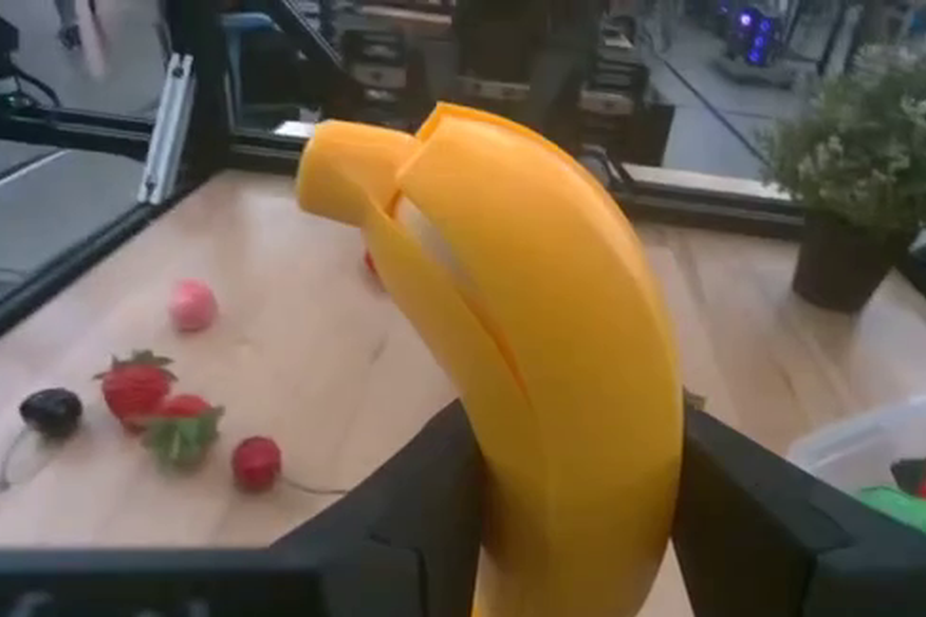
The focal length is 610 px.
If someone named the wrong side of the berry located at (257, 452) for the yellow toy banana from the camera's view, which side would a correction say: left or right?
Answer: right
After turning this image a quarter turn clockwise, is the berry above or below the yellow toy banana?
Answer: above
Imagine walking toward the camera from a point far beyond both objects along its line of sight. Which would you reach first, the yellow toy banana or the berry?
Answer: the berry
